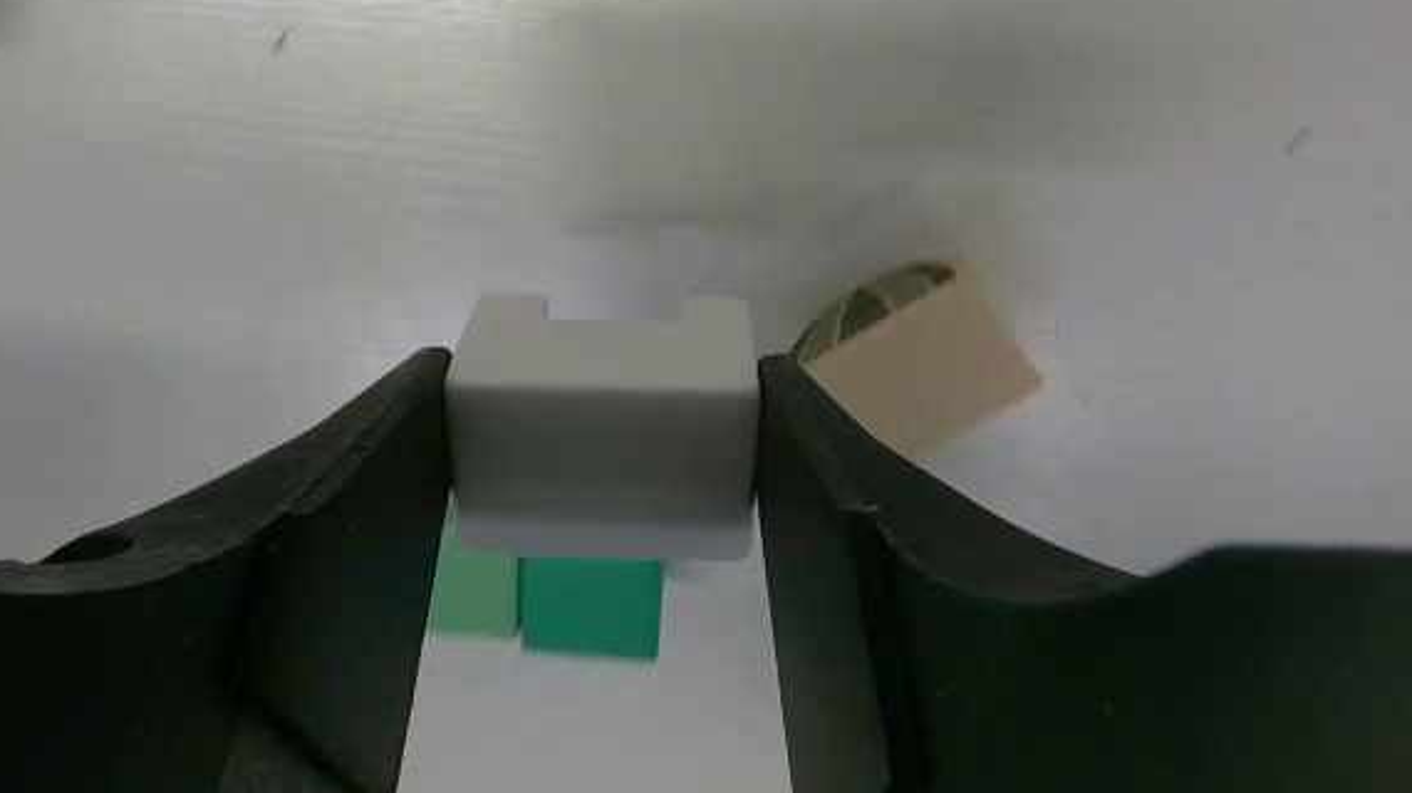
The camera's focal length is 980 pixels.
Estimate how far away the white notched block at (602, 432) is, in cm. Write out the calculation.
True size ≈ 3.4 cm
Endpoints: (601, 555), (604, 322)
Size in pixels = √((604 - 601)² + (555 - 322)²) = 233 px
Depth = focal length · true size / size in pixels = 980 · 3.4 / 233 = 14.3 cm
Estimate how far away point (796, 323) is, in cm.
20.9
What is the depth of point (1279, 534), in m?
0.220
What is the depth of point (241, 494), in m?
0.090
